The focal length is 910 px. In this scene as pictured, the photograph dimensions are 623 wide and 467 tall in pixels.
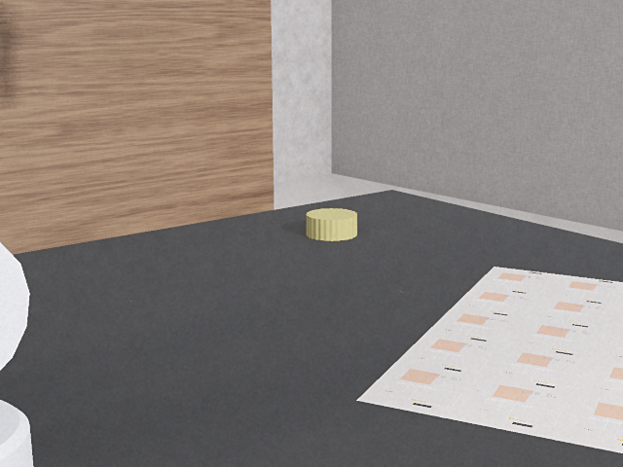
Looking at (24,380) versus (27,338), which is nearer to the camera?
(24,380)

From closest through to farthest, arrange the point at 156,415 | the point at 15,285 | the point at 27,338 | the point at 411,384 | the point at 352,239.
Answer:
the point at 15,285 → the point at 156,415 → the point at 411,384 → the point at 27,338 → the point at 352,239

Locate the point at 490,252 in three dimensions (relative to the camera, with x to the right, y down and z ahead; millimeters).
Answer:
(161, 17, 824)

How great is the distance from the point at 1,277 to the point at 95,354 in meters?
0.211

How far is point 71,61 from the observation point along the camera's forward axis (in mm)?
1099

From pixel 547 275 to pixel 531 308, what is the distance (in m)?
0.089

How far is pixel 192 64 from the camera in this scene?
1200 mm

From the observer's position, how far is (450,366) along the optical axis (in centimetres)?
56.9

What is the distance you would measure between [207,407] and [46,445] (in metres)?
0.090

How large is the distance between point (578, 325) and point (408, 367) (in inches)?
5.77

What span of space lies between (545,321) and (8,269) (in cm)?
39.4

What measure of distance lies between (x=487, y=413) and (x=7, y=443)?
0.253m

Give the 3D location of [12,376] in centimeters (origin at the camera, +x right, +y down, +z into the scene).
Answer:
(-18.3, 8.7, 55.8)

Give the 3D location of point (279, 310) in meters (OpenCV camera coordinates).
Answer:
(-0.023, 0.057, 0.673)

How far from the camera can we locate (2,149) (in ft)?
3.506

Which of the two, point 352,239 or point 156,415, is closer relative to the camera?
point 156,415

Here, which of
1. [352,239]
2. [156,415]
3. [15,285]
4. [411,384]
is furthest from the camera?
[352,239]

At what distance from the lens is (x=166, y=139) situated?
1.198 meters

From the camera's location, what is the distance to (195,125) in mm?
1220

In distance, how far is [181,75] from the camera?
1193 mm

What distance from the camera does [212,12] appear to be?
1.203 meters

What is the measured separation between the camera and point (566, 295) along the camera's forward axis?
0.704 m

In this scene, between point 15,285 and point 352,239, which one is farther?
point 352,239
